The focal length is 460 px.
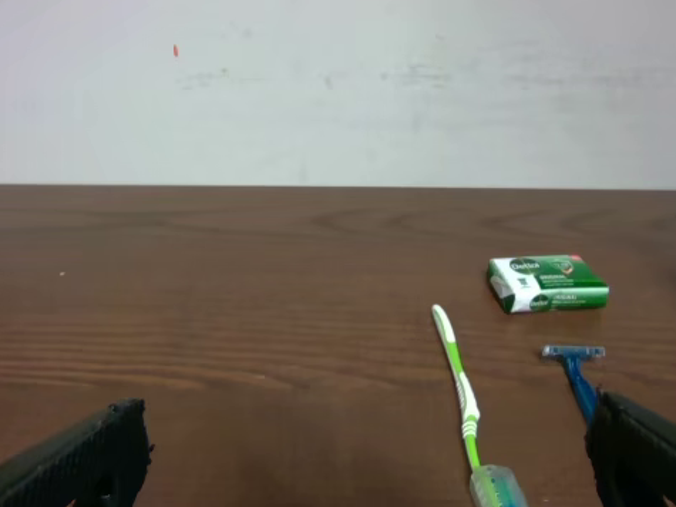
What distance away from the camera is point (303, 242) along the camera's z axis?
49.1cm

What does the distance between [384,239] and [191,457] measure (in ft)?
0.963

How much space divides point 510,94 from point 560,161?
11.8 cm

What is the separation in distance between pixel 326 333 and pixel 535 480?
177 mm

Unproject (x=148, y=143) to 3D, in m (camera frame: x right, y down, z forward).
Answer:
(-0.238, -0.139, 0.593)

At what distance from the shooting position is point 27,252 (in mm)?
478

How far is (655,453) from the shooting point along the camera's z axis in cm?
6.8

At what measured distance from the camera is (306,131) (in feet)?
1.898

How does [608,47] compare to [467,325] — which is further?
[608,47]

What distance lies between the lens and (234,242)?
0.492 m

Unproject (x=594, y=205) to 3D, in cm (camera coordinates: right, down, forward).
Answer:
(32.5, -6.0, 56.9)

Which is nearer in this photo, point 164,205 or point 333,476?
point 333,476

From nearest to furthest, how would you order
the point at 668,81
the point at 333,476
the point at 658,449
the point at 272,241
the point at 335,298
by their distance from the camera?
the point at 658,449 → the point at 333,476 → the point at 335,298 → the point at 272,241 → the point at 668,81

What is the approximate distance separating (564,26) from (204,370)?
51.6 centimetres

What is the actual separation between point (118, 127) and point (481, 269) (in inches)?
18.34

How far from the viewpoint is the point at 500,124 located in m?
0.567

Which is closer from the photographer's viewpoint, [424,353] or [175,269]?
[424,353]

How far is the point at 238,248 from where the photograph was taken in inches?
19.02

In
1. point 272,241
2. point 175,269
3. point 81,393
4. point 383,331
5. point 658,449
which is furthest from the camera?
point 272,241

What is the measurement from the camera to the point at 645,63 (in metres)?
0.523

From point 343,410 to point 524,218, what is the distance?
1.154 feet

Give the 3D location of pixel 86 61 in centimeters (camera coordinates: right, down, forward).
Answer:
(-28.8, -22.0, 54.1)

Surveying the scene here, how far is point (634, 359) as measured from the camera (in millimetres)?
337
